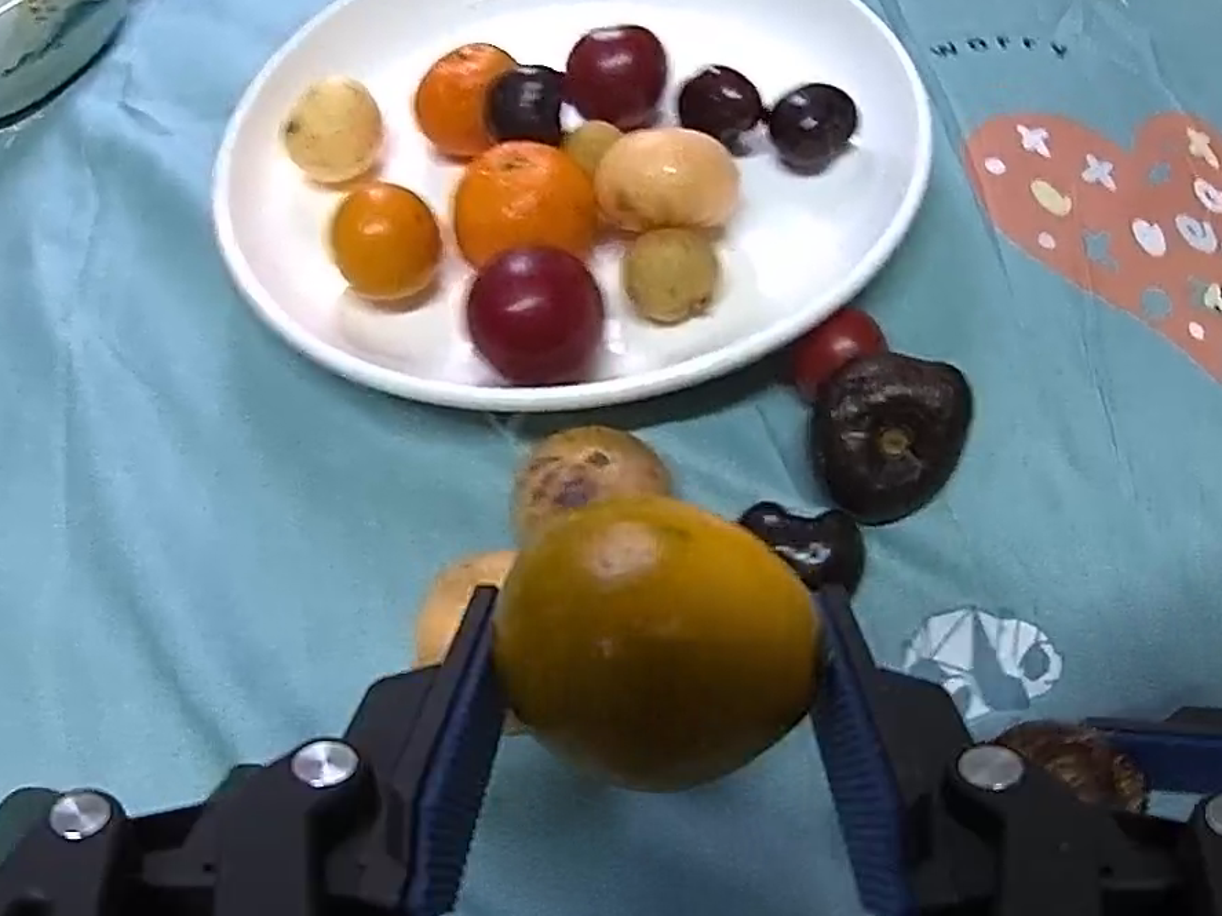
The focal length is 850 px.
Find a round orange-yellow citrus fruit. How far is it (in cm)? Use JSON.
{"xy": [656, 639], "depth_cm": 9.1}
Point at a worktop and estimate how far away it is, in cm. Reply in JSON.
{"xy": [105, 550], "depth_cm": 22.0}
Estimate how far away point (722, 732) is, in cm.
9.3
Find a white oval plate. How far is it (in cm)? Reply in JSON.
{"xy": [835, 288], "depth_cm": 22.8}
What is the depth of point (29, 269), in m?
0.279
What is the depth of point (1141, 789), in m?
0.144
